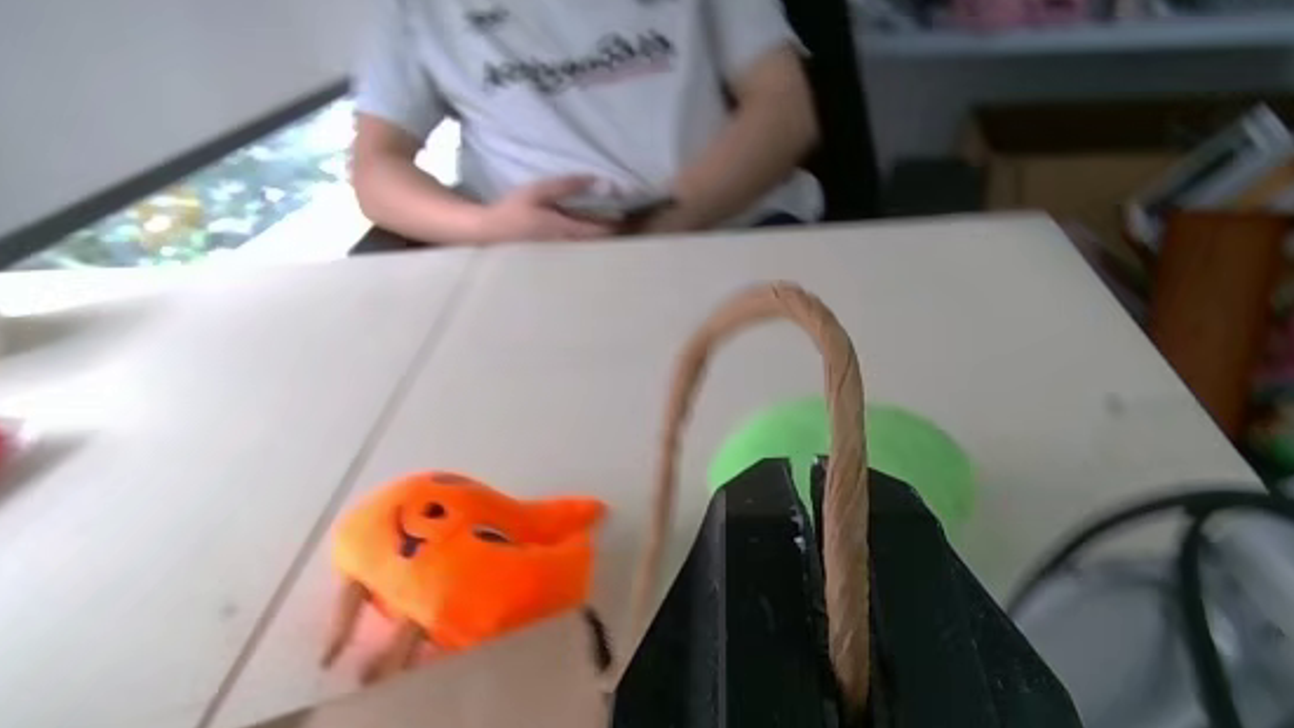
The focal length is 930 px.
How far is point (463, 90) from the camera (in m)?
1.004
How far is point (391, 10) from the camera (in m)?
1.008
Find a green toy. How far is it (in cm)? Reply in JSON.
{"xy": [912, 452], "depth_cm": 34.1}
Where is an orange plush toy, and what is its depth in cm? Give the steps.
Position in the image: (459, 560)
Endpoints: (345, 578), (590, 570)
Span in the image = √((590 − 345)² + (578 − 570)²) = 245 px
Physical span ≈ 8.4 cm
Distance = focal length × physical span ÷ span in the image = 930 × 8.4 ÷ 245 = 31.9 cm
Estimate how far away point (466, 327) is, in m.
0.568
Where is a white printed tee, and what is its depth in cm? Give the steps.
Position in the image: (578, 48)
Endpoints: (358, 94), (783, 17)
Span in the image = √((783 − 358)² + (94 − 17)²) = 432 px
Physical span ≈ 47.9 cm
Distance = focal length × physical span ÷ span in the image = 930 × 47.9 ÷ 432 = 103.1 cm
